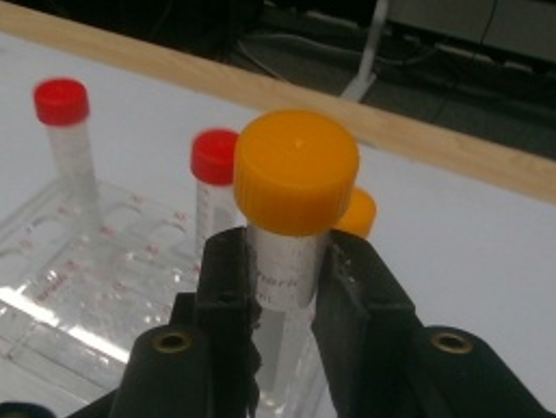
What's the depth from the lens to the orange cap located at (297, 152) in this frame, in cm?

6.5 cm

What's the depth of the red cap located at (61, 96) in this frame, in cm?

18.2 cm

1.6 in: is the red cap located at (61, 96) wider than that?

No

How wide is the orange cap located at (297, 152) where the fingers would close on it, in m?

0.017 m

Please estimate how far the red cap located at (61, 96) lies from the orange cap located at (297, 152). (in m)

0.147 m

